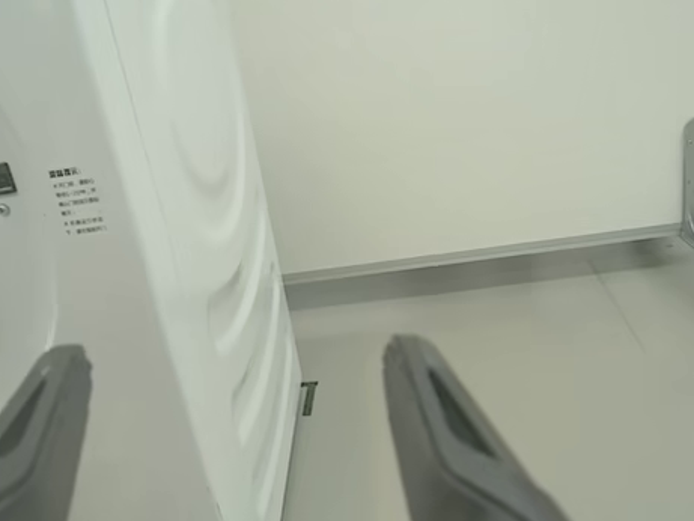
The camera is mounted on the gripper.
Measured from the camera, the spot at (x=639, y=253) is 126 centimeters away.
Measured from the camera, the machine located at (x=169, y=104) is 54 centimeters away.
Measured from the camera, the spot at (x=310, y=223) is 116 centimeters away.
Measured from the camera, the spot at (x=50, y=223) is 46 centimeters away.
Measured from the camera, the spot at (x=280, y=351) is 86 centimeters away.
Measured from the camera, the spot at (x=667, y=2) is 105 centimeters away.
